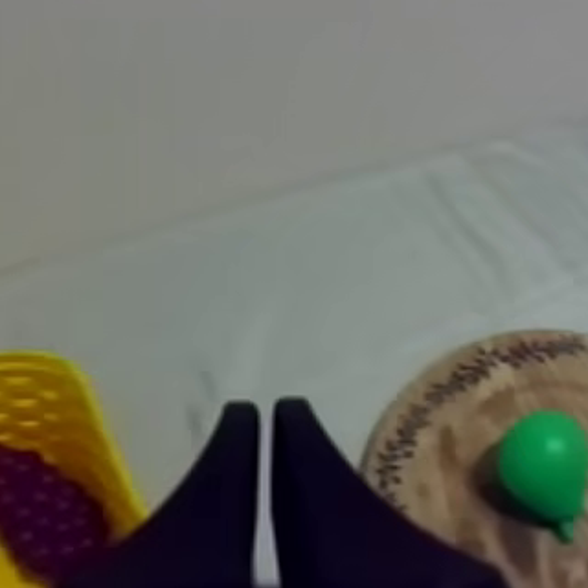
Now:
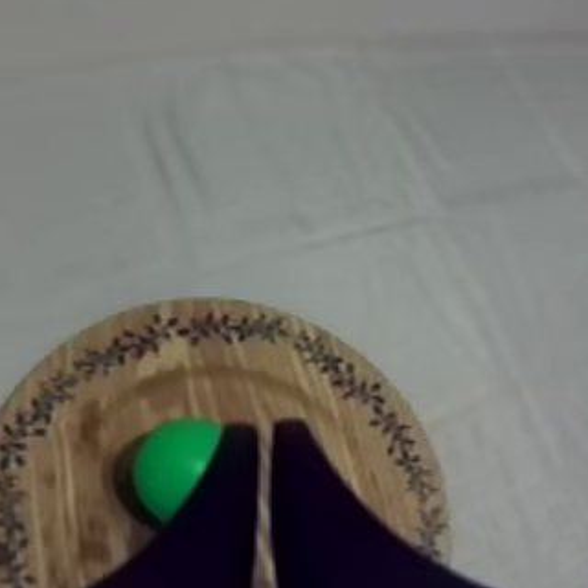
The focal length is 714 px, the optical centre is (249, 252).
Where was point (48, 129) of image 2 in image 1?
[349, 222]
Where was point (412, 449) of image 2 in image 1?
out of view
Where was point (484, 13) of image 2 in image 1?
out of view
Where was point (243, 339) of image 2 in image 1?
[553, 357]
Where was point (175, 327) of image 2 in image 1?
[498, 356]
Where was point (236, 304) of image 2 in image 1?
[539, 332]
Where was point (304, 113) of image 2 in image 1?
[546, 182]
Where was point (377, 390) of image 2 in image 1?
out of view
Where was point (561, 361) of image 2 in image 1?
out of view
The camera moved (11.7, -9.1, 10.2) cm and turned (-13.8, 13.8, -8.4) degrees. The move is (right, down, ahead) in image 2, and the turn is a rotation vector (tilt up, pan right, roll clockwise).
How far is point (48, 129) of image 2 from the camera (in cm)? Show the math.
Same point in image 1: (349, 222)
Lens distortion: too large to triangulate
Depth by eye ≈ 58.0 cm
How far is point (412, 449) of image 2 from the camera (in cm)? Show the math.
Same point in image 1: out of view, so can't triangulate
Depth by eye ≈ 50.7 cm
